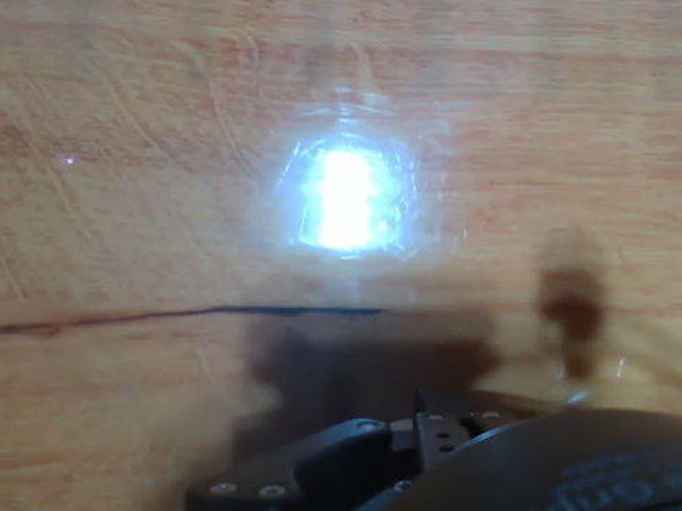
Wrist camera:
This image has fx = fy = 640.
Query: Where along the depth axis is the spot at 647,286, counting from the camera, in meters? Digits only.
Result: 0.254
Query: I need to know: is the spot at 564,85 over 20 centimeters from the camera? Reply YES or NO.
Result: YES
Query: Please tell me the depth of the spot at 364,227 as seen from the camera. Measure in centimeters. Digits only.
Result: 25.0
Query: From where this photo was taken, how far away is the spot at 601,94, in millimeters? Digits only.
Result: 254
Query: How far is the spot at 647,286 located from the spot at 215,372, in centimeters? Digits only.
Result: 17.2
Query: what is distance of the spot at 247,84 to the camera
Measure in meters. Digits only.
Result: 0.249
